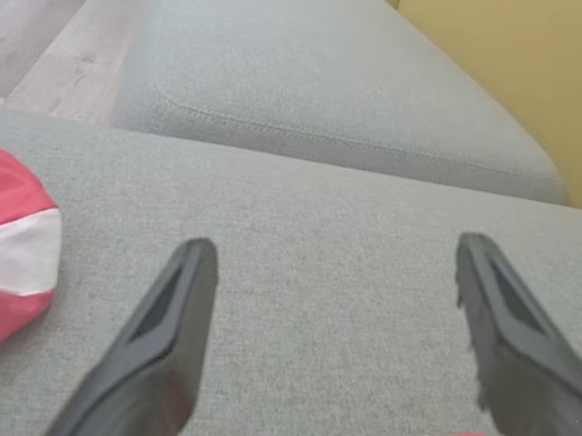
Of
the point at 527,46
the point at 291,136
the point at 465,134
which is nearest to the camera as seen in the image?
the point at 291,136

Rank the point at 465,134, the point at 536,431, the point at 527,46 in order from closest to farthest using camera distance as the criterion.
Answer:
the point at 536,431
the point at 465,134
the point at 527,46

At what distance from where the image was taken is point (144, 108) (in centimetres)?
65.1

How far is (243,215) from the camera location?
393 millimetres

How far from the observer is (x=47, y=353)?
269 millimetres

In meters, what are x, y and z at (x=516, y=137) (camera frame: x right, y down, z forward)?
(0.301, -0.107, 0.797)

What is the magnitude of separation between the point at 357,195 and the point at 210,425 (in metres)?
0.238

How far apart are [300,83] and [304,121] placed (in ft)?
0.215

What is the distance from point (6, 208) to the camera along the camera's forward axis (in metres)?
0.294

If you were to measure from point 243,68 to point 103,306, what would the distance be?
450mm

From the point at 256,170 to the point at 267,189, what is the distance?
28 mm

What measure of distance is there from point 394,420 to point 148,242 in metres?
0.160

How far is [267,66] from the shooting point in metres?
0.712

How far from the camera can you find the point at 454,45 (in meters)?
1.214

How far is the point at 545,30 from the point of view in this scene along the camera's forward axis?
92.4 centimetres

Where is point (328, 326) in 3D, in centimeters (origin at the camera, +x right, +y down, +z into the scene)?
(1.9, 5.5, 32.0)

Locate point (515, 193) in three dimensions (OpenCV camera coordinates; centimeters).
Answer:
(27.6, -3.0, 74.1)

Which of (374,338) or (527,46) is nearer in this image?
(374,338)

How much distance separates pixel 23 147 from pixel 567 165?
697mm

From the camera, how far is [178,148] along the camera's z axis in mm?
461

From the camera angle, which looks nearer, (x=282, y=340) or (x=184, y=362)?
(x=184, y=362)

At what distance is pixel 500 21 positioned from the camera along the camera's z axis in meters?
1.063

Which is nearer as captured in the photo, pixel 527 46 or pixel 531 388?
pixel 531 388
